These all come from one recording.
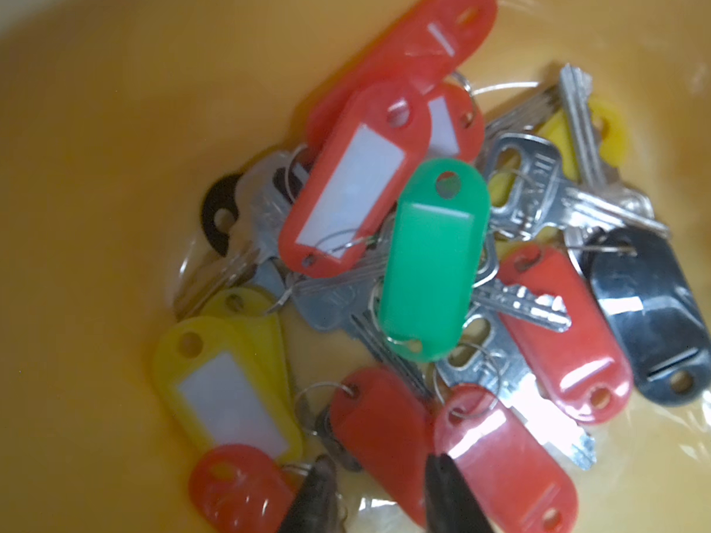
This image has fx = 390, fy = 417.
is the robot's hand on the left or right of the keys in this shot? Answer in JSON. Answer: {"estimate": "left"}
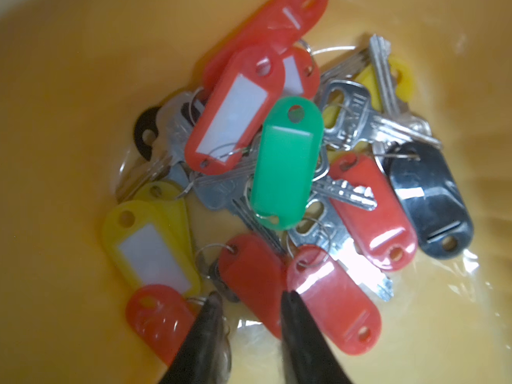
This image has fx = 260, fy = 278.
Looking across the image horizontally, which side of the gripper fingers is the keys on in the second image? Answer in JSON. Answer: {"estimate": "right"}
